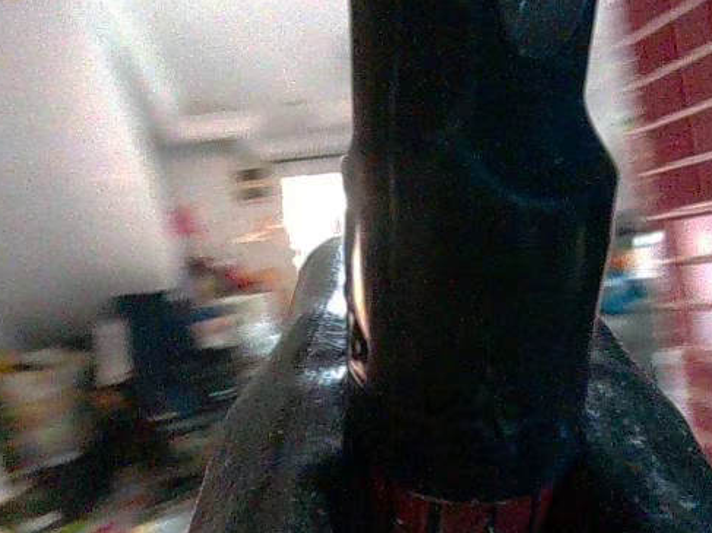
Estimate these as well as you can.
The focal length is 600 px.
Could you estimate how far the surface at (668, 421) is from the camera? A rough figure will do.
Looking through the camera, the surface at (668, 421) is about 6 centimeters away.

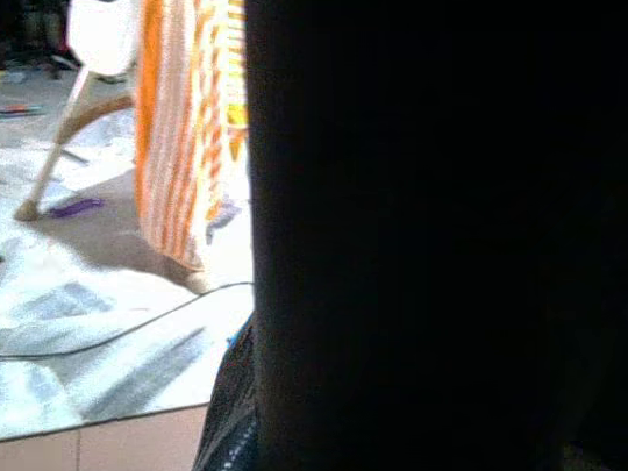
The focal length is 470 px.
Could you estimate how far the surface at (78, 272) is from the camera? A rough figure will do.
Looking through the camera, the surface at (78, 272) is about 124 centimeters away.

